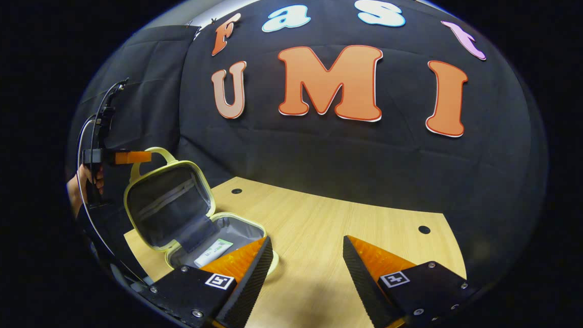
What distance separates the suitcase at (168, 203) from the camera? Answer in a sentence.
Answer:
The camera is 35 centimetres from the suitcase at (168, 203).
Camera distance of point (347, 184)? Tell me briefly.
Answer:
Around 62 centimetres.
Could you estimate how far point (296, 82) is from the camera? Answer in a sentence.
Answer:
It's 53 centimetres away.
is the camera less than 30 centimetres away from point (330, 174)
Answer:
No.
